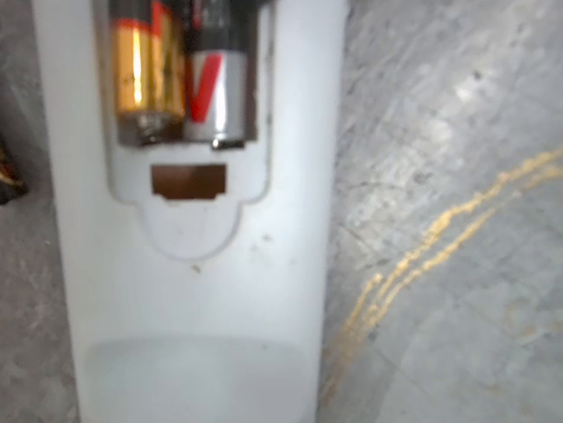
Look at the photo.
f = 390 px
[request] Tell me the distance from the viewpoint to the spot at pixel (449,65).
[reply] 80 millimetres.
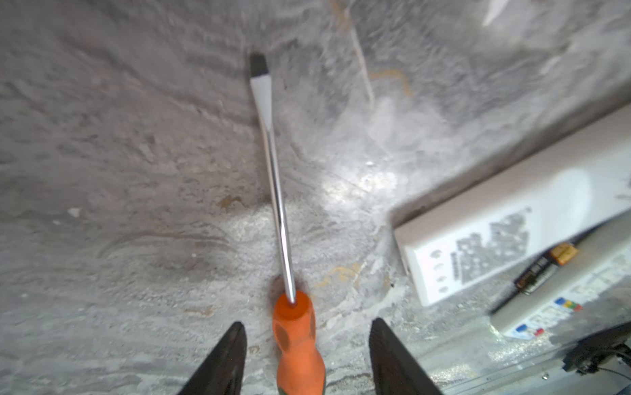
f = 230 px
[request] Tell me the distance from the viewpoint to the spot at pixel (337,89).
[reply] 79 millimetres.
